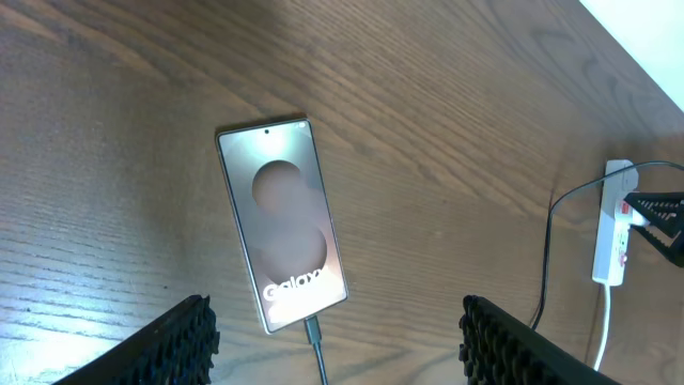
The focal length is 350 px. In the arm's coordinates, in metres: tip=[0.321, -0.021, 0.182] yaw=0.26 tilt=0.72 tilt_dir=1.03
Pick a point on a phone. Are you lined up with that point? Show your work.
Phone: pixel (267, 153)
Spot straight below the gripper: (206, 240)
Error right in the picture ≈ 0.043 m
Error up in the picture ≈ 0.067 m
Picture right, in the arm's axes = (cos(yaw), sin(yaw)) = (cos(0.26), sin(0.26)) = (0.966, 0.257)
Picture up, in the arm's axes = (-sin(yaw), cos(yaw)) = (-0.257, 0.966)
Move = error right × picture right + error up × picture up = 0.043 × (0.966, 0.257) + 0.067 × (-0.257, 0.966) = (0.024, 0.076) m
Goal = tip + move = (0.321, -0.021) + (0.024, 0.076) = (0.345, 0.055) m
Length of the move = √(0.024² + 0.076²) = 0.080 m
Lined up (within 0.02 m)? 0.080 ≥ 0.02, so no
